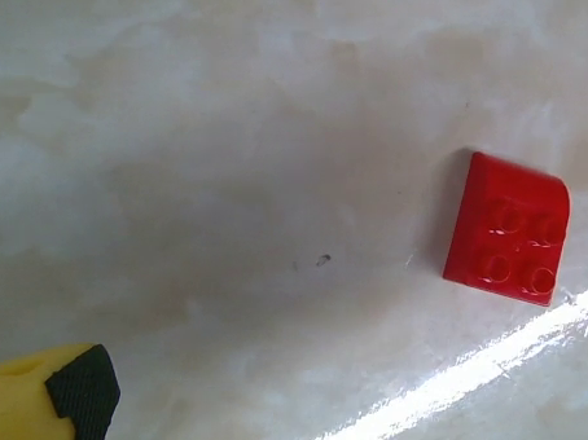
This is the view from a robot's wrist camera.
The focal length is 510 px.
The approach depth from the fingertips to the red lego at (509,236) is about 74 mm.
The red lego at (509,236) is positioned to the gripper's right.
